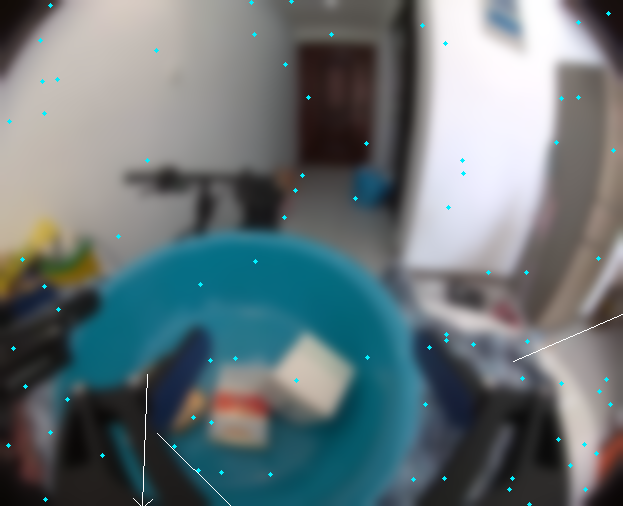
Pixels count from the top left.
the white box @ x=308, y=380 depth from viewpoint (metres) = 0.174
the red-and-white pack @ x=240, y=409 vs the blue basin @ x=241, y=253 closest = red-and-white pack
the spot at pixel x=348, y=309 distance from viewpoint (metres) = 0.233
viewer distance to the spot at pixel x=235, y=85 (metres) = 1.397
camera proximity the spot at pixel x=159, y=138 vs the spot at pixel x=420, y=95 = spot at pixel x=159, y=138
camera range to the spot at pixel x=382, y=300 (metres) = 0.211
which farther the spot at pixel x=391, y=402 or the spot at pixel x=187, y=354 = spot at pixel x=391, y=402
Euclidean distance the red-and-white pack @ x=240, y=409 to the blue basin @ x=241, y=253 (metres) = 0.192
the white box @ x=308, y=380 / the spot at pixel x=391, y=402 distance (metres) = 0.069
